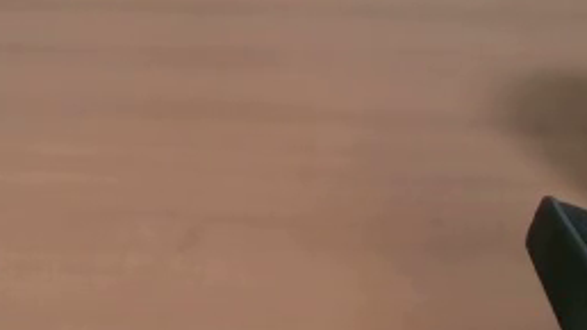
Question: Looking at this photo, what's the depth of point <328, 71>? Use cm.
Answer: 68.5 centimetres

Question: Looking at this photo, what's the depth of point <312, 310>? Use cm.
Answer: 43.3 centimetres

Question: Looking at this photo, what's the depth of point <326, 162>? Use cm.
Answer: 56.2 centimetres

Question: Looking at this photo, what's the depth of point <10, 133>? Use cm.
Answer: 56.5 centimetres

Question: Looking at this photo, what's the depth of point <130, 80>? Use cm.
Answer: 64.6 centimetres

Question: Looking at this photo, what's the depth of point <524, 312>? Use cm.
Answer: 44.6 centimetres

Question: How far are point <326, 162> and point <130, 80> from each other? Use cm.
Answer: 19.9 centimetres

